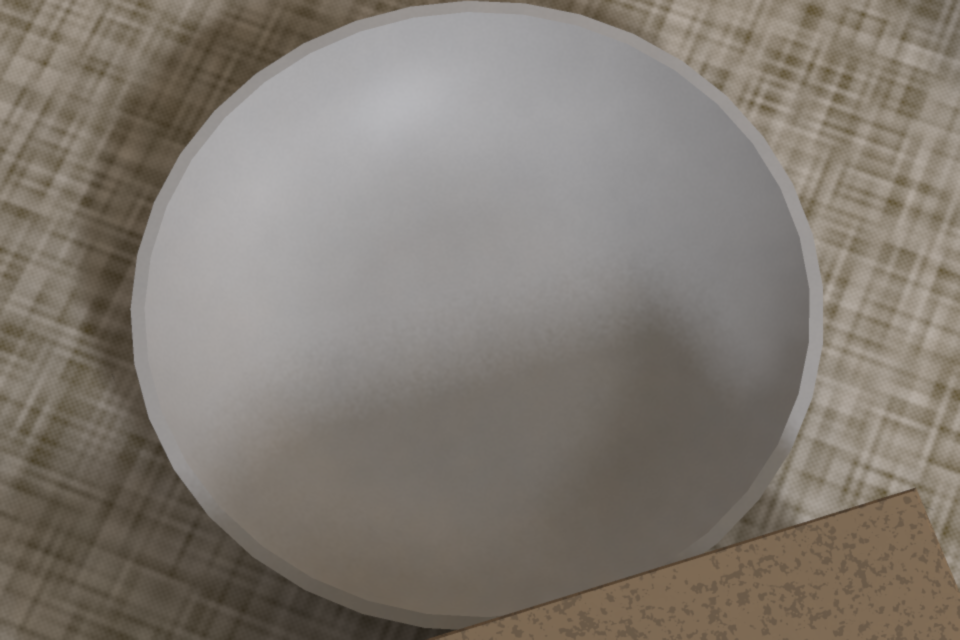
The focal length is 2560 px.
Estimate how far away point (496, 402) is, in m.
0.572
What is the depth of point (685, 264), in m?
0.581
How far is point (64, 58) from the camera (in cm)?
61.4
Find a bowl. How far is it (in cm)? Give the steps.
Location: (476, 312)
Edges: (146, 406), (800, 203)
Apparent span = √((800 − 146)² + (406 − 203)²) = 685 px
Physical span ≈ 15.0 cm
Distance = focal length × physical span / apparent span = 2560 × 15.0 / 685 = 56.1 cm
